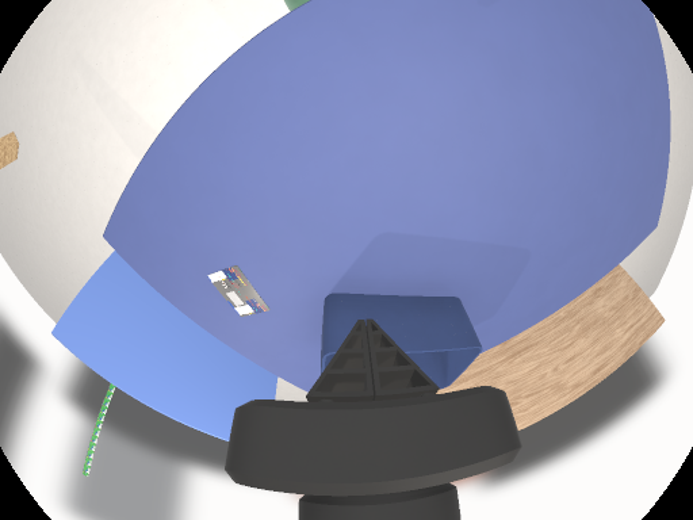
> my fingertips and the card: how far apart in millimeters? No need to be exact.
239 mm.
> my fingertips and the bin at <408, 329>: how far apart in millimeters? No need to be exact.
171 mm.
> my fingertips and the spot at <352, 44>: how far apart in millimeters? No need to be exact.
214 mm.
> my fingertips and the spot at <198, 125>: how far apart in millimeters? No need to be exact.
227 mm.
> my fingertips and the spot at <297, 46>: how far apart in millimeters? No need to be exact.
218 mm.
